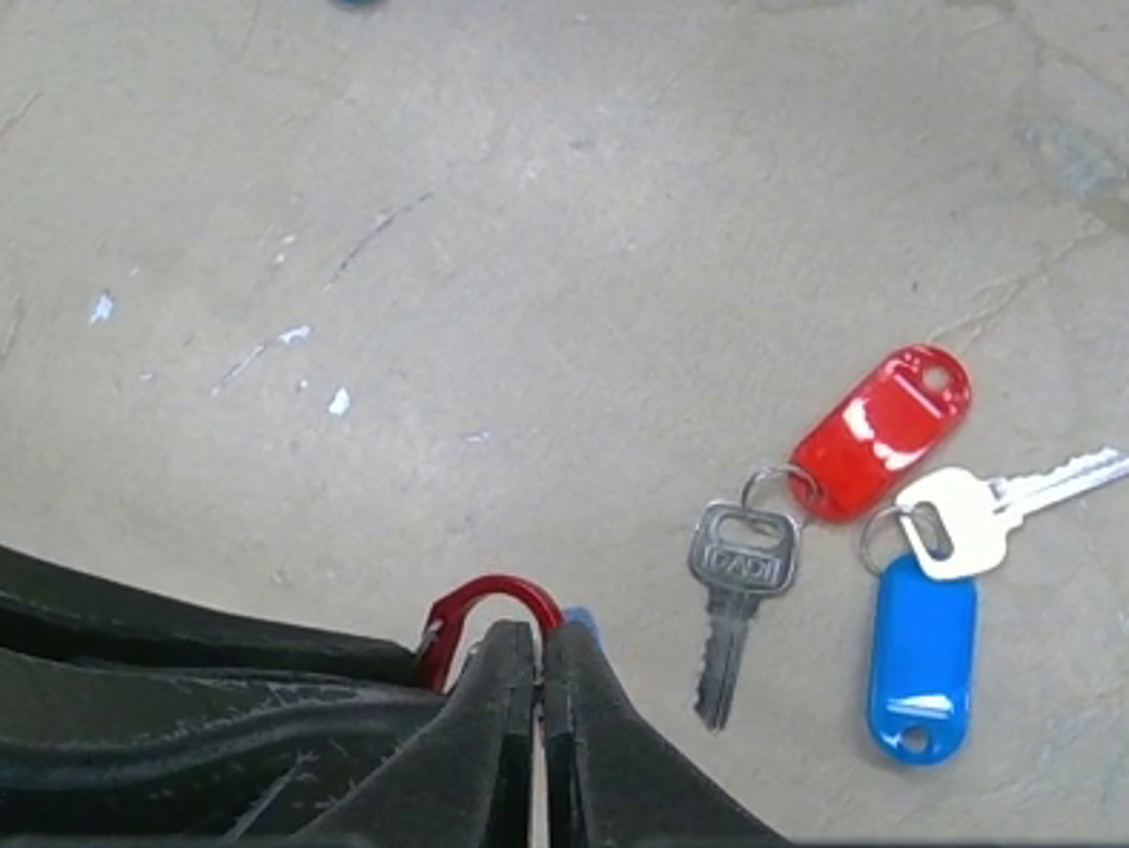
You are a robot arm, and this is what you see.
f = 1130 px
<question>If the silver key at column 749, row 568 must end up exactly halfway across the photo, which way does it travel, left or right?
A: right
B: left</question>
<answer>B</answer>
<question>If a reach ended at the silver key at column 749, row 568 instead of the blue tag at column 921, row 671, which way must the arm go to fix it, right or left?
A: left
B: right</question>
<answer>B</answer>
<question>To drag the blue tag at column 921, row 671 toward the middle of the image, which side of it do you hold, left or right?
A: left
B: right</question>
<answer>A</answer>
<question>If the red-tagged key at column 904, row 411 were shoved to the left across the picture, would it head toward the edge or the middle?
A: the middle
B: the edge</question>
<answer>A</answer>
